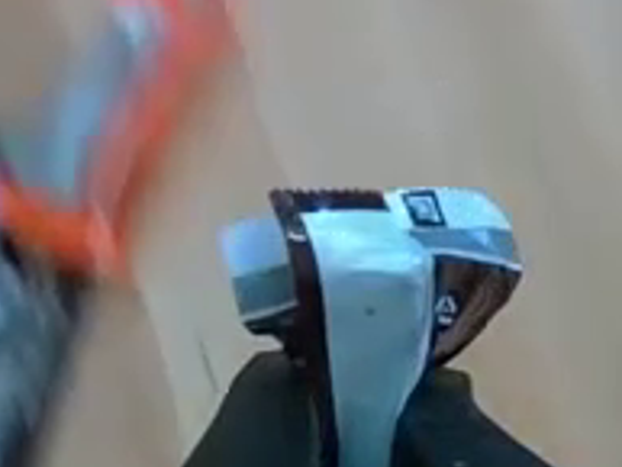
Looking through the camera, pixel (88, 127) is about 0.272 m away.
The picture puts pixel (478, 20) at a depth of 0.281 m.
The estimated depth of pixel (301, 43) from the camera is 0.288 m.
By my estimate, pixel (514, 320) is 0.263 m from the camera.
